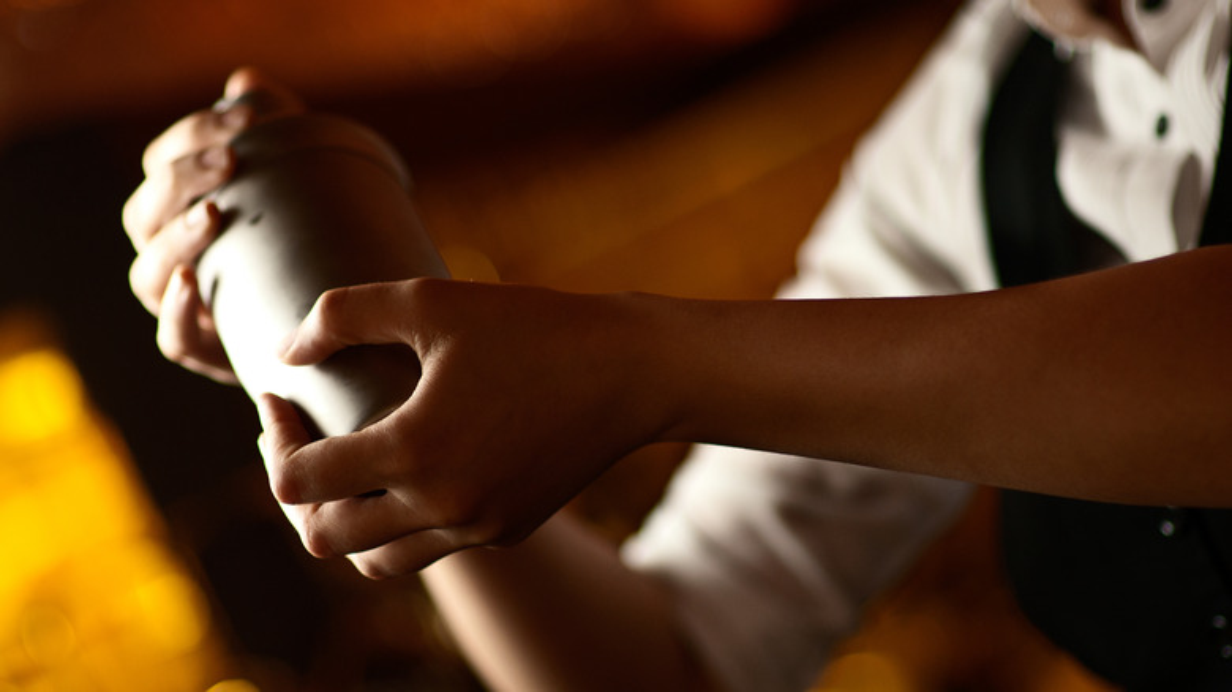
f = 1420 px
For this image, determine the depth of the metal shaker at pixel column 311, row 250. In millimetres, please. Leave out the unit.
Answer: 544
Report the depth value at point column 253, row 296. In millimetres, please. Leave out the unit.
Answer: 551
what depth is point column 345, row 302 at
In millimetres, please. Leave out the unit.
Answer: 501
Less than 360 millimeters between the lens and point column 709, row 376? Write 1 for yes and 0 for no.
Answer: 0
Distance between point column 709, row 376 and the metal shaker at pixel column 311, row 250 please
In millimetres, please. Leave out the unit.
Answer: 160
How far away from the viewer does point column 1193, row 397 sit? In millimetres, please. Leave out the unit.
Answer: 487
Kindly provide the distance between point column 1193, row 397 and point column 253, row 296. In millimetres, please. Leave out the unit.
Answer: 346
